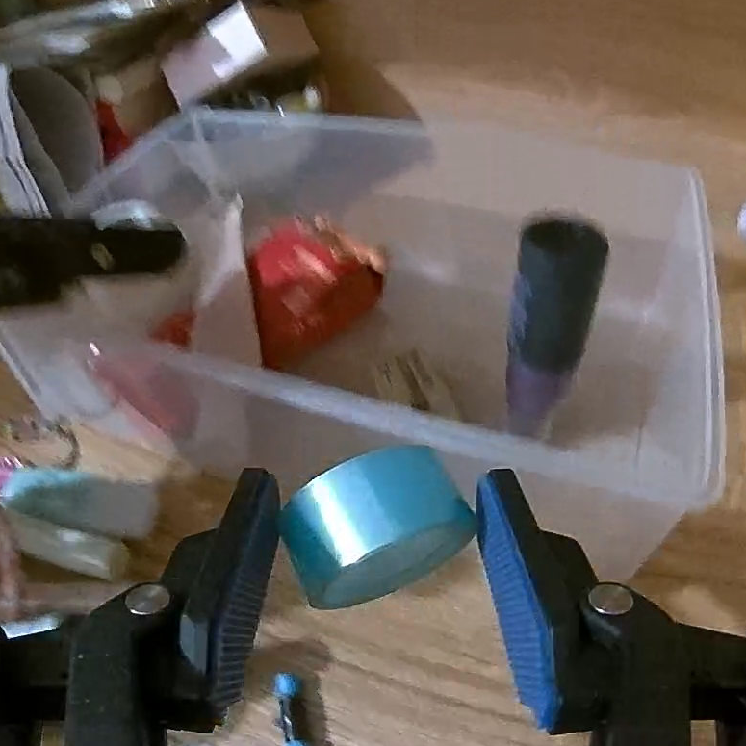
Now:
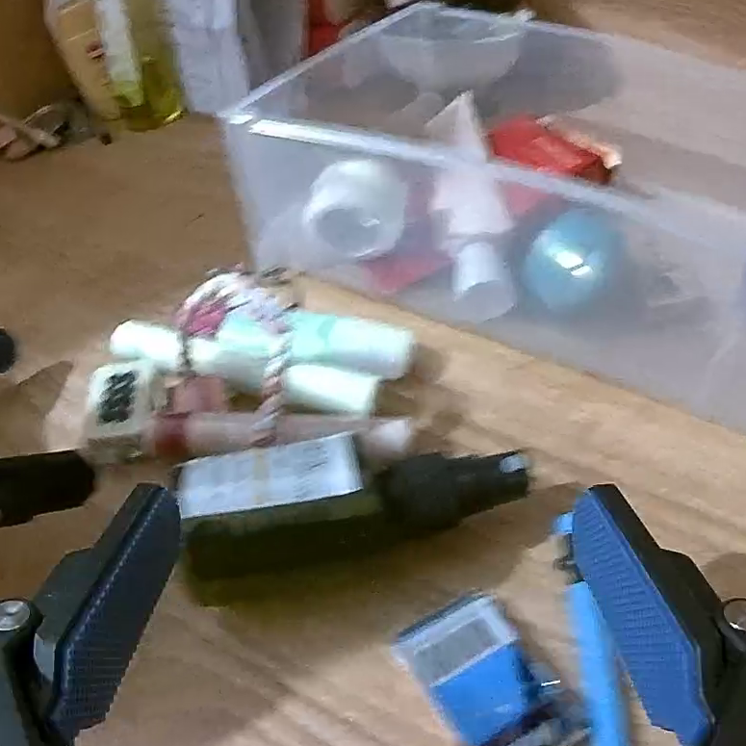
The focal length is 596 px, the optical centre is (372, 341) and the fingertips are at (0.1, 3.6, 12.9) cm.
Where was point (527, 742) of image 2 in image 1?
out of view
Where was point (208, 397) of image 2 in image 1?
out of view
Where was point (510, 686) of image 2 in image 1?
out of view
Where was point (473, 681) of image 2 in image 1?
out of view
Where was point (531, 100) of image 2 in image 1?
[327, 185]
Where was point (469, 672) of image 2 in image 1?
out of view
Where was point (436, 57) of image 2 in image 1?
[219, 163]
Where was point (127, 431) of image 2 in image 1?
out of view
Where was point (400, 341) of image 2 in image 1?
[145, 501]
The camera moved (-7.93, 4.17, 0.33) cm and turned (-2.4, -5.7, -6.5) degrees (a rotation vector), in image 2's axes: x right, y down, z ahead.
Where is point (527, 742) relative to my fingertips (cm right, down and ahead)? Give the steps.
In image 1: out of view, so can't triangulate
Depth by eye ≈ 11.8 cm
Right of the camera ≈ 3.8 cm
Down from the camera ≈ 9.8 cm
Offset = (right, down, depth) − fingertips = (3.8, 9.8, 11.8) − (0.1, 3.6, 12.9) = (3.7, 6.2, -1.1) cm
Is that point where the fingertips would close? no
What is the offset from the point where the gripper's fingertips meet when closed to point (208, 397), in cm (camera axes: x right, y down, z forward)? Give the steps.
In image 1: out of view, so can't triangulate
Depth by eye ≈ 19.7 cm
Right of the camera ≈ -5.6 cm
Down from the camera ≈ 1.9 cm
Offset = (right, down, depth) − fingertips = (-5.6, 1.9, 19.7) − (0.1, 3.6, 12.9) = (-5.7, -1.7, 6.8) cm
Is that point where the fingertips would close? no
